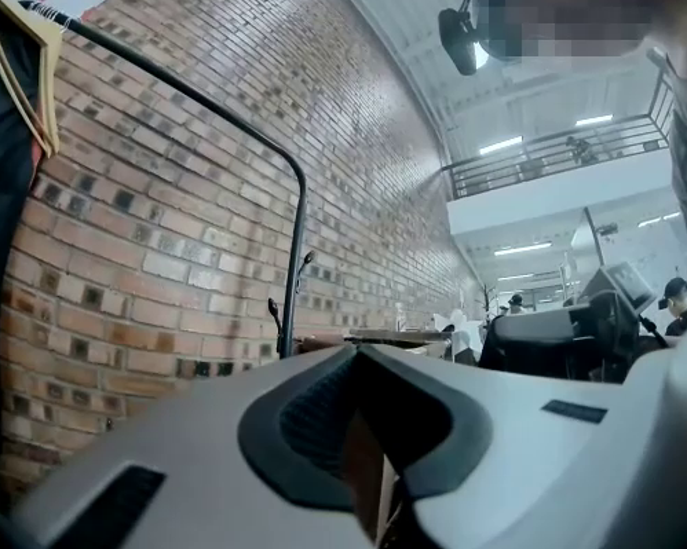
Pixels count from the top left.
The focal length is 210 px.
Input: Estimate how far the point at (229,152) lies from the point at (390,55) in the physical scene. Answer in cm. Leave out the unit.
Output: 391.4
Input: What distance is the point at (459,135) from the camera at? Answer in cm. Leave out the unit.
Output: 402.3
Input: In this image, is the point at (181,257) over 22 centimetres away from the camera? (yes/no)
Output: yes
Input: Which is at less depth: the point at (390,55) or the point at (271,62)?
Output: point at (271,62)
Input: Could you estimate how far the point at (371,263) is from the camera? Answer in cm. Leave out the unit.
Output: 122.5
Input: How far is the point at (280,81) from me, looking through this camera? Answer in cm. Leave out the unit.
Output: 72.7
